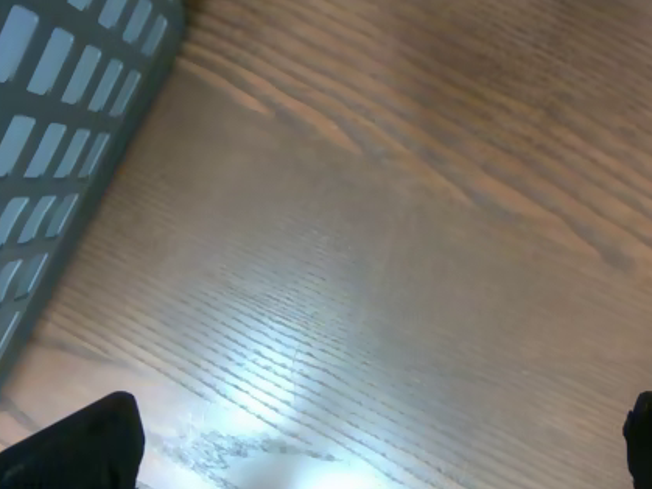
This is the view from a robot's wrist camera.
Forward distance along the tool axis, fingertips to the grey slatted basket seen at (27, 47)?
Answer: around 4.7 inches
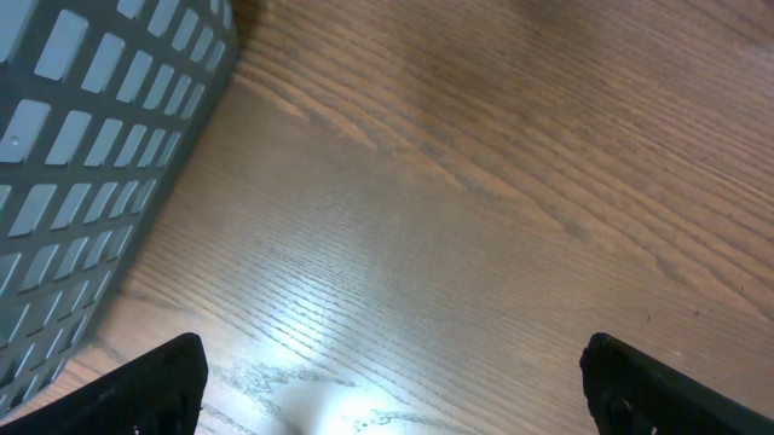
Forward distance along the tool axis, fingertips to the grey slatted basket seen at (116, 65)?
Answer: around 4.7 inches
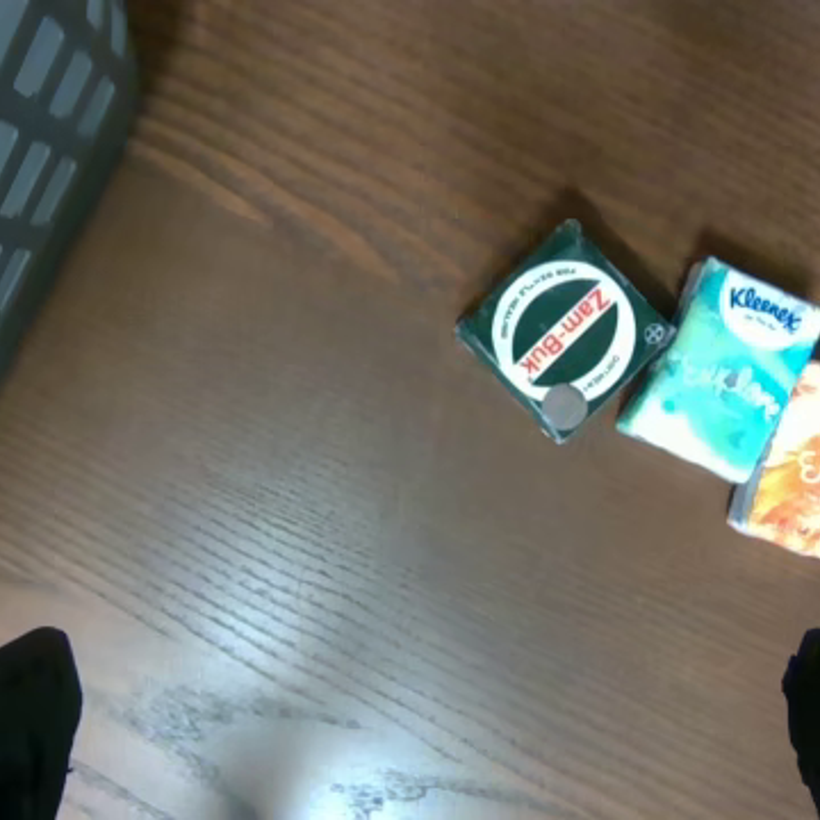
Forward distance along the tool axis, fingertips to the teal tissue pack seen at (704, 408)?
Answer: around 7.2 inches
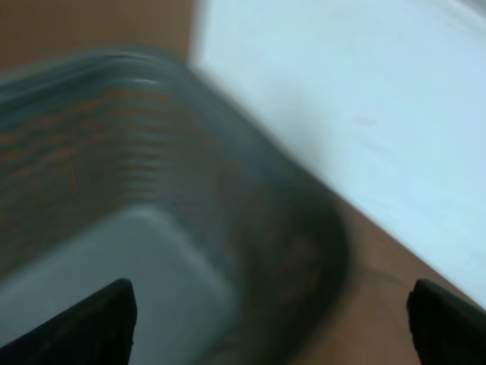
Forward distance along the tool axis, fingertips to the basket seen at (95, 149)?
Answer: around 10.3 inches
